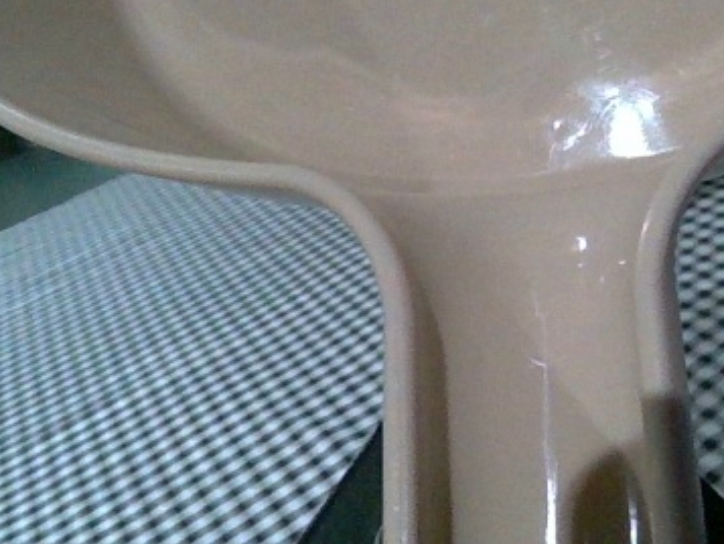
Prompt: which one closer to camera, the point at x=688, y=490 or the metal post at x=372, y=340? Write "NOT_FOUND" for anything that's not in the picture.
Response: NOT_FOUND

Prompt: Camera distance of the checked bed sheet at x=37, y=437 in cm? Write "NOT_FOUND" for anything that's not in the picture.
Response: 76.8cm.

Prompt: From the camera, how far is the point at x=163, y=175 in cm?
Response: 10.0cm.

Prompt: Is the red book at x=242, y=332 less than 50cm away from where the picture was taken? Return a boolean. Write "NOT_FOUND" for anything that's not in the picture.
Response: NOT_FOUND

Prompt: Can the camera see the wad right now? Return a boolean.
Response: False

